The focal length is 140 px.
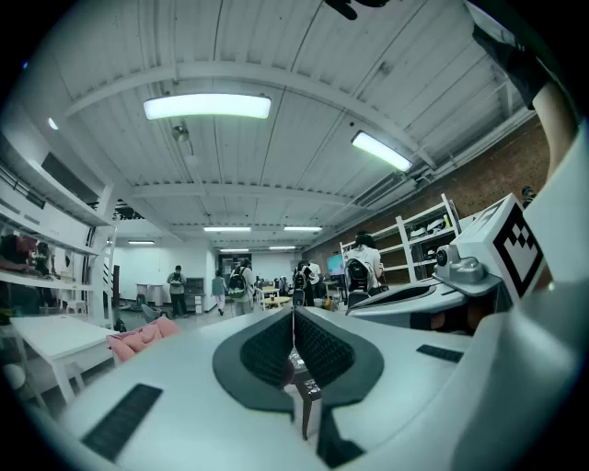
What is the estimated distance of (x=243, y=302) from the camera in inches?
98.29

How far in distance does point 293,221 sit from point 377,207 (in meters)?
2.610

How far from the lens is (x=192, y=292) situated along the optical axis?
4180mm

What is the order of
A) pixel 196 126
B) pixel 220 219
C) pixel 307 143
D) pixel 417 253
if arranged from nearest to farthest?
pixel 196 126 < pixel 307 143 < pixel 417 253 < pixel 220 219

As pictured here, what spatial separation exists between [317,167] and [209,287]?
5430 millimetres

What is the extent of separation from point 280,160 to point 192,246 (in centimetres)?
478.2

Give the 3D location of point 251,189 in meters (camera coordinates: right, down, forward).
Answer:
(-0.810, -0.925, 2.564)

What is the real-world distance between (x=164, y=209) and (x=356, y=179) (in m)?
4.668

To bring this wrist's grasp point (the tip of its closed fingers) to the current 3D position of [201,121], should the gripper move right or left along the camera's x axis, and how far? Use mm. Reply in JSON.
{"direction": "left", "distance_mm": 1122}

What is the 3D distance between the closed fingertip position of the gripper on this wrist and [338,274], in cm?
486.0

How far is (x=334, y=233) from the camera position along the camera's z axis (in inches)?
211.08

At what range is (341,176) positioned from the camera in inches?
100.49

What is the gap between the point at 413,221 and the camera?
2.266 metres

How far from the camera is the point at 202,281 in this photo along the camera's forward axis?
444.6 cm

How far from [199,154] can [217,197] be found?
1222mm

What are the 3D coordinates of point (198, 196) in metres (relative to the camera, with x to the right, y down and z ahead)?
(-2.036, -0.886, 2.592)

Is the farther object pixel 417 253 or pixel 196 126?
pixel 417 253

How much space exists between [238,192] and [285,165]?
101.7 cm

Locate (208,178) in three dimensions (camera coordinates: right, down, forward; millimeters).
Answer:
(-1552, -1076, 2213)

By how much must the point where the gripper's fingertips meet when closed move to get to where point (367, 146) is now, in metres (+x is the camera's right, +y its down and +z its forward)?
(0.910, -1.186, 1.327)

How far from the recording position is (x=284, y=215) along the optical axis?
4117mm

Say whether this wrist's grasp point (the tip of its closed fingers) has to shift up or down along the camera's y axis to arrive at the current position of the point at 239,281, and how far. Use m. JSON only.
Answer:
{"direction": "down", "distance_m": 0.795}

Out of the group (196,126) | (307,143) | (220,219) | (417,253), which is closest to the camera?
(196,126)

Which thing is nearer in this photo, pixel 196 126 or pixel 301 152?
pixel 196 126

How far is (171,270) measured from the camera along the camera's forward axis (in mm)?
4130

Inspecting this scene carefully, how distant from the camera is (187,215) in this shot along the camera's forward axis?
3.315 meters
